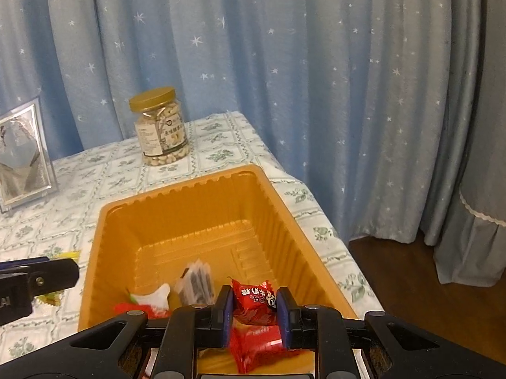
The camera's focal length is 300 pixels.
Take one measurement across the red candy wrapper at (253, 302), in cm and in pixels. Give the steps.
Actual span ≈ 1.9 cm
Endpoints: (253, 285), (253, 324)
Span in pixels = 324 - 285 = 39 px
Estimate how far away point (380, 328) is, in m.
0.08
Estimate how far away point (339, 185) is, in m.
0.98
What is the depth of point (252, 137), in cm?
59.5
